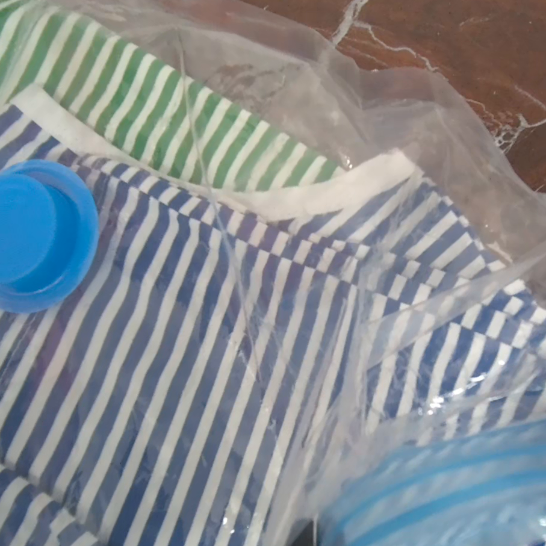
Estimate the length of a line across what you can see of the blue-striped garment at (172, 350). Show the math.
True size ≈ 18.1 cm
Edges: (8, 108), (271, 496)
Size in the image = √((271 − 8)² + (496 − 108)²) = 469 px
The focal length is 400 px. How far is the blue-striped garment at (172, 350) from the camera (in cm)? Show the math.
Depth = focal length × true size / size in the image = 400 × 18.1 / 469 = 15.4 cm
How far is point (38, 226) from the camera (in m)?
0.139
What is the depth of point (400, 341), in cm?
14.8
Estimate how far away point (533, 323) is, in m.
0.150
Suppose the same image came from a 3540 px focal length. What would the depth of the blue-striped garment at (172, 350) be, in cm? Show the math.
Depth = focal length × true size / size in the image = 3540 × 18.1 / 469 = 136.6 cm
